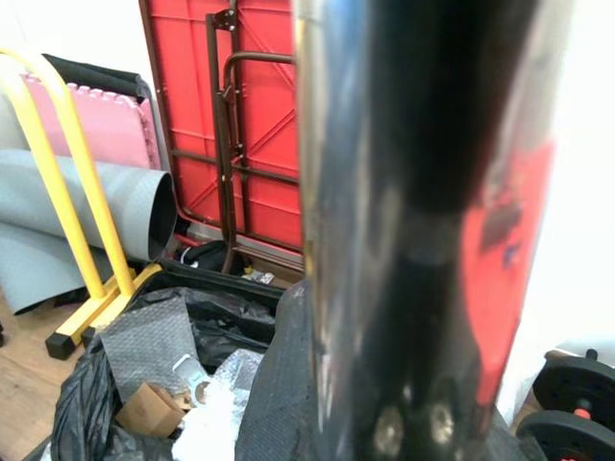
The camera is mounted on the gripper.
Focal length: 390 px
| depth to the spot at (85,318) | 1060mm |
| nearest to cam (the spot at (181,166)|the pole at pixel (413,231)) | The pole at pixel (413,231) |
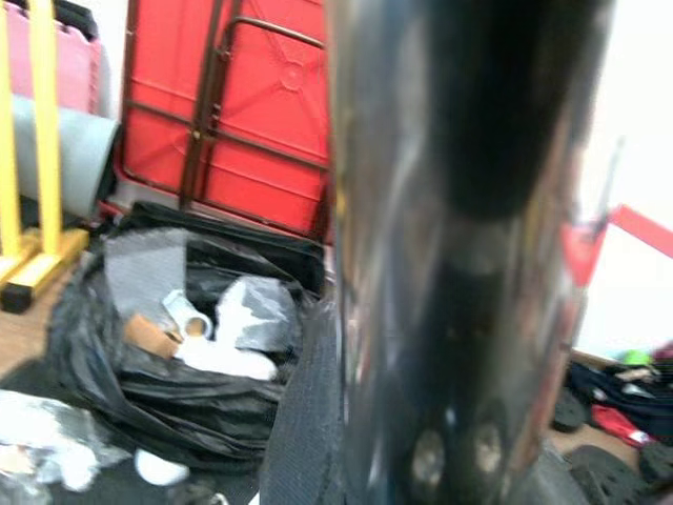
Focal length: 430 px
| depth to the spot at (393,142) | 64mm |
| nearest to cam (the spot at (278,20)|the shiny pole at pixel (453,241)) | The shiny pole at pixel (453,241) |
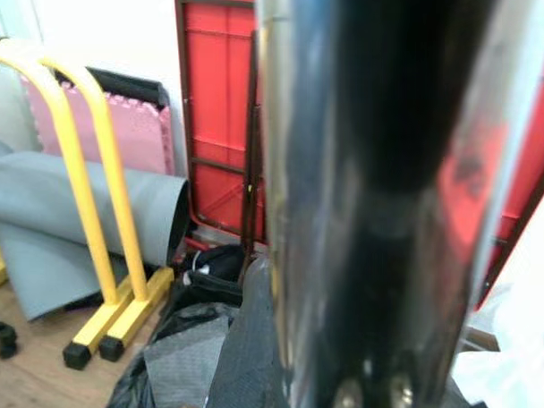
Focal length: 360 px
| depth to the pole at pixel (371,211) | 65mm |
| nearest to cam (the spot at (57,382)|the spot at (429,150)) | The spot at (429,150) |
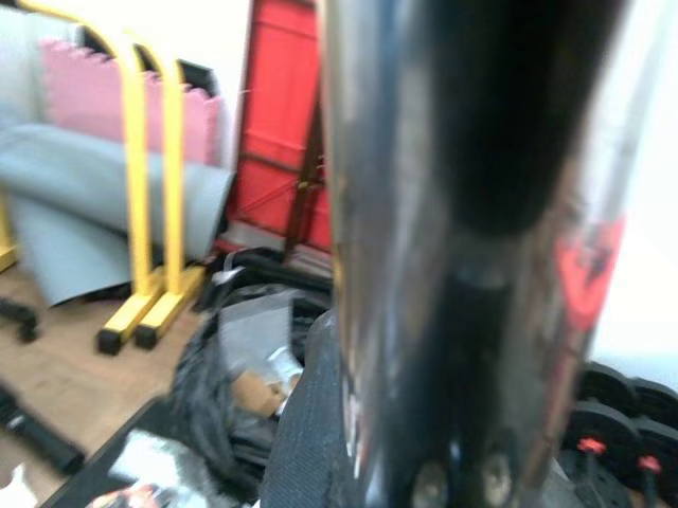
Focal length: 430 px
| depth to the chrome pole at pixel (467,212) | 63mm |
| nearest to cam (the spot at (92,392)|the spot at (243,112)) | The spot at (92,392) |
